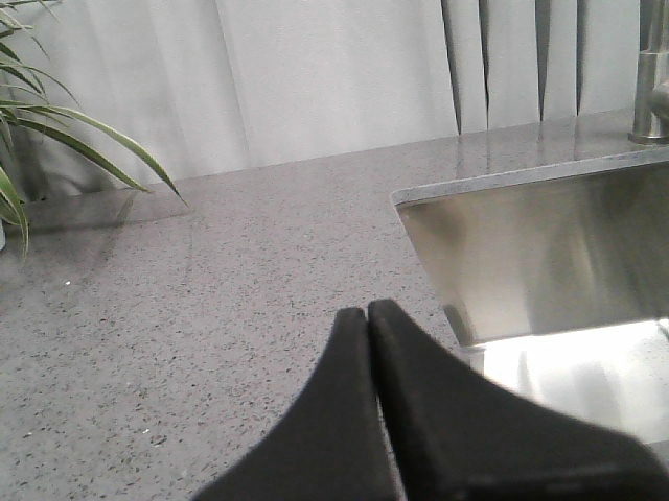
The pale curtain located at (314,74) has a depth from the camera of 0.65 meters.
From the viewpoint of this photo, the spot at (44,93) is 0.62 meters away.
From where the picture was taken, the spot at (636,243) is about 0.51 meters away.
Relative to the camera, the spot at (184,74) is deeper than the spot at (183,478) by 0.41 meters.
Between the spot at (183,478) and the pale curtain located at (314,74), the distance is 0.53 meters.
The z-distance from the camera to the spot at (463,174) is 0.60 meters.
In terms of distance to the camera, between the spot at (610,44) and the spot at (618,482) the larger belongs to the spot at (610,44).
